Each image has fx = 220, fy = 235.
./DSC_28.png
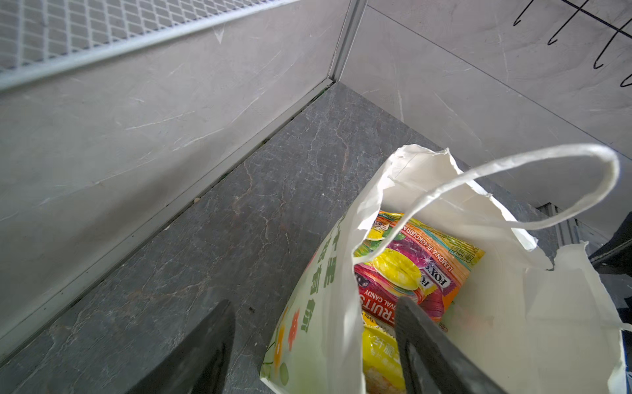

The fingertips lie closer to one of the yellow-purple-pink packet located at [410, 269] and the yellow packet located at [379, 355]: the yellow packet.
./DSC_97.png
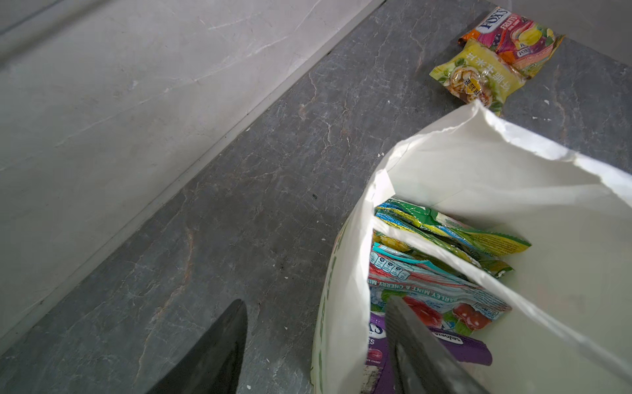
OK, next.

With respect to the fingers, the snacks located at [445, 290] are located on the right.
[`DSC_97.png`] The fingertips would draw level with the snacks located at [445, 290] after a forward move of 8.2 cm.
